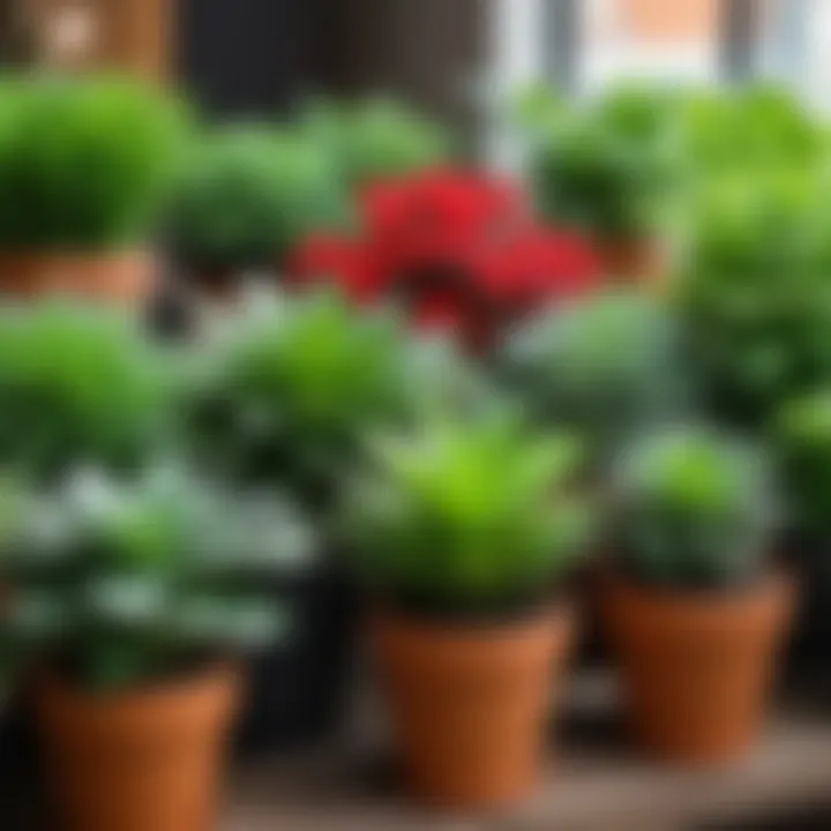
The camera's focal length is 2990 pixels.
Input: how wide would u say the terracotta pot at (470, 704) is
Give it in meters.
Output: approx. 0.102 m
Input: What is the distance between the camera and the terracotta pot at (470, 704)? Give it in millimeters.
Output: approx. 1682 mm
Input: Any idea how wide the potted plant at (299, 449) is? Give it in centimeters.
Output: approx. 12.7 cm
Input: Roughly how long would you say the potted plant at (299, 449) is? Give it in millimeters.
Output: approx. 255 mm
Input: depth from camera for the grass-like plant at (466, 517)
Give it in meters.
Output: approx. 1.634 m
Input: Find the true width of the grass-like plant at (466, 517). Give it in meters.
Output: approx. 0.132 m
